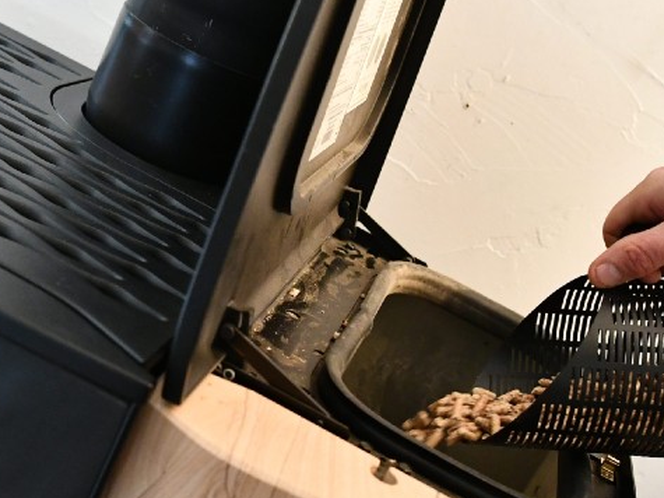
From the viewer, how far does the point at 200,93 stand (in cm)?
101

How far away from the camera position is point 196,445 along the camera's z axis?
647 mm

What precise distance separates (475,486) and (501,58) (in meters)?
0.63

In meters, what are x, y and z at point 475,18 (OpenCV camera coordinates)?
(0.15, -0.24, 1.26)

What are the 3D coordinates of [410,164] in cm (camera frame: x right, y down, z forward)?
(9, -9, 131)

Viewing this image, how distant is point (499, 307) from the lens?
1031 millimetres

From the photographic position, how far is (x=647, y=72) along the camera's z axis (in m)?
1.23

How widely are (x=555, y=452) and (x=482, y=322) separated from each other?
138 mm

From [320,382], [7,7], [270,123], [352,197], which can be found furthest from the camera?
[7,7]

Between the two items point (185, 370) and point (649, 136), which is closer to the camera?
point (185, 370)

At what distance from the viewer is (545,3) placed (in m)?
1.23

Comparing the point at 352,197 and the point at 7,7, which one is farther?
the point at 7,7

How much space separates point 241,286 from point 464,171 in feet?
1.95

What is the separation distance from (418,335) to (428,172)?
32cm

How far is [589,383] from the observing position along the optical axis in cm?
81

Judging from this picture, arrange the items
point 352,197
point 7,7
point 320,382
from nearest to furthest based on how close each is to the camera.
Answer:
point 320,382
point 352,197
point 7,7

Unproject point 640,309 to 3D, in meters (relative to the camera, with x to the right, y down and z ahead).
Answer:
(0.22, 0.04, 0.85)

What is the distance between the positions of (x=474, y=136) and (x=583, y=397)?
53cm

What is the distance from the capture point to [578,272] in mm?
1296

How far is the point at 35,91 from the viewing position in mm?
1098

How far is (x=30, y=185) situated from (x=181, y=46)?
22cm

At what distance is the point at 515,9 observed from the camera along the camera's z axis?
124cm
